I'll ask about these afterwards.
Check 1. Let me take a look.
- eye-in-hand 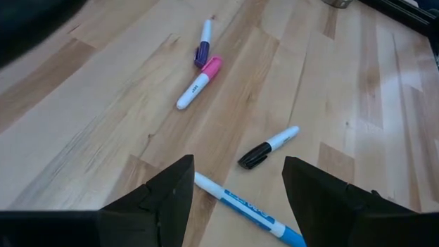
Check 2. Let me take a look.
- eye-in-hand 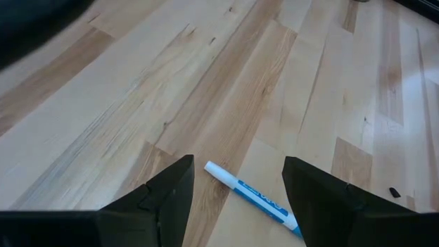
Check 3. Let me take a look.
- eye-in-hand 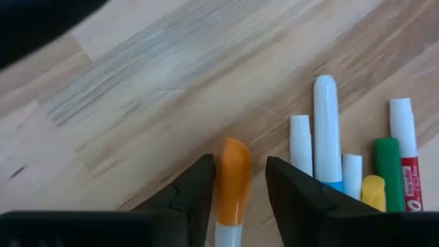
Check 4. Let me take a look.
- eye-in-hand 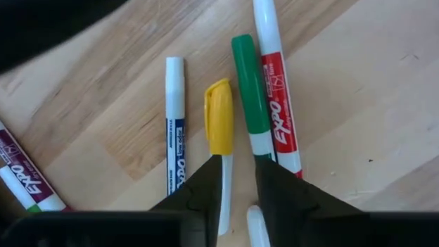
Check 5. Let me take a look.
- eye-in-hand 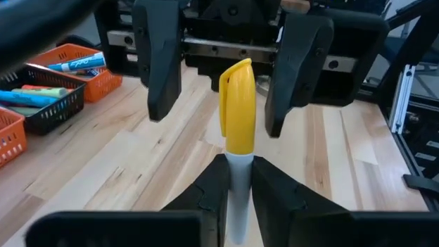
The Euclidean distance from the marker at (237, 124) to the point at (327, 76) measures 108 millimeters.
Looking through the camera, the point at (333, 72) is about 164 millimeters away.
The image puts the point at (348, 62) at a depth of 148 millimeters.
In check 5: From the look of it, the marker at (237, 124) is 93 millimeters from the camera.
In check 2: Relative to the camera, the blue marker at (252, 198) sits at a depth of 187 millimeters.
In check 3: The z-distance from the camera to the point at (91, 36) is 95 millimeters.
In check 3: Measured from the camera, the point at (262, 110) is 104 millimeters away.
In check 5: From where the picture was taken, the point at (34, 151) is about 333 millimeters away.
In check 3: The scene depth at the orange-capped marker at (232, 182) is 96 millimeters.
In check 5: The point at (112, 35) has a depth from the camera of 155 millimeters.
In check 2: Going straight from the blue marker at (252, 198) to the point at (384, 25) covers 445 millimeters.
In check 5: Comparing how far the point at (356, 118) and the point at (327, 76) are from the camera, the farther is the point at (356, 118).
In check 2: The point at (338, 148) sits 249 millimeters from the camera.
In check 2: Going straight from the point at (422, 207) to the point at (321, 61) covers 207 millimeters.
